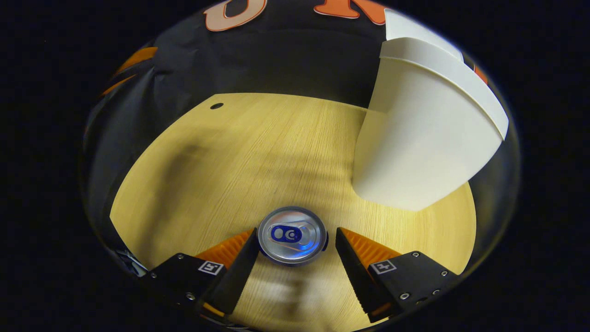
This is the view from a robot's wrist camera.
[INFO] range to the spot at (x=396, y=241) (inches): 7.1
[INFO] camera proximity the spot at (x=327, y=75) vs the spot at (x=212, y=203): spot at (x=212, y=203)
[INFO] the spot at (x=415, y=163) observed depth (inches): 5.3
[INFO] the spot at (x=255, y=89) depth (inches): 18.7
